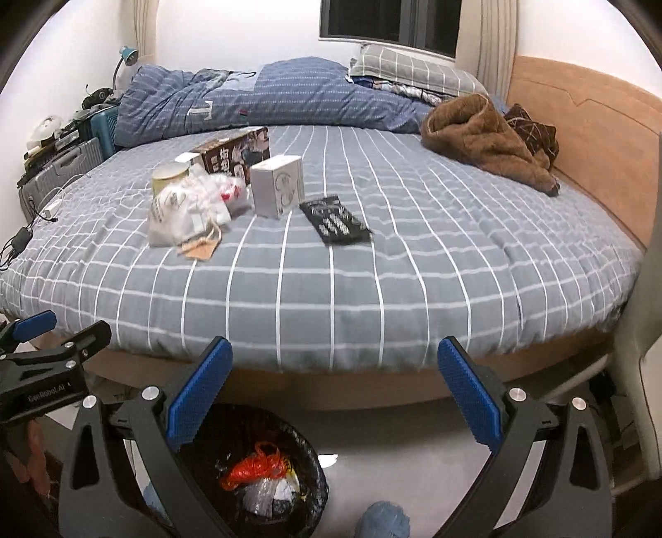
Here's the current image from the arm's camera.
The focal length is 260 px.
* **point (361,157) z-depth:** 0.560 m
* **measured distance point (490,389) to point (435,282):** 0.199 m
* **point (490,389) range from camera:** 0.067 m
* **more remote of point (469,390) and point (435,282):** Point (435,282)
